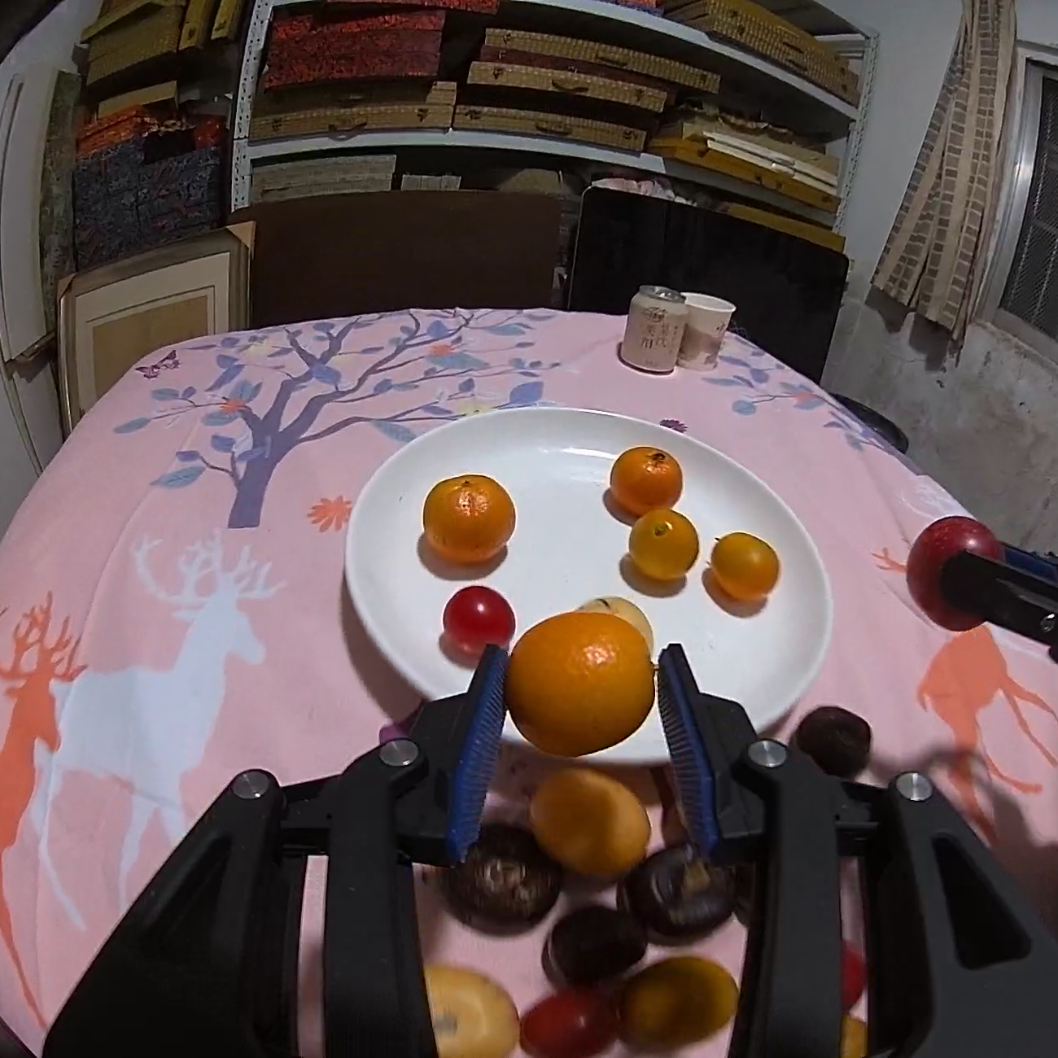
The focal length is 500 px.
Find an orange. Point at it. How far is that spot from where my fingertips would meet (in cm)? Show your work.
Where the fingertips would meet: at (580, 666), depth: about 13.1 cm
Orange: at (580, 684), depth: about 10.3 cm
Forward = object depth - fingertip depth = 10.3 - 13.1 = -2.8 cm
Right of the fingertips: about 0.0 cm
Down from the fingertips: about -0.3 cm
Distance = sqrt(forward^2 + right^2 + down^2) = sqrt((-2.8)^2 + 0.0^2 + (-0.3)^2) = 2.8 cm
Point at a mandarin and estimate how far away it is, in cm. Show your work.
Location: (467, 519)
Opposite edges: (422, 521), (514, 521)
Size in pixels = 514 - 422 = 92 px
True size: about 4.6 cm
Distance from the camera = focal length * true size / size in pixels = 500 * 4.6 / 92 = 25.0 cm
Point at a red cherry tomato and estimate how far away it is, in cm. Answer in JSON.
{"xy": [478, 619], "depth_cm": 20.3}
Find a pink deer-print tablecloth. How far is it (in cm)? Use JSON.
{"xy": [182, 618], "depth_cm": 19.6}
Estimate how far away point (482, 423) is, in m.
0.324
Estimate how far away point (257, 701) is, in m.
0.180
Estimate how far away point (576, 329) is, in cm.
60.6
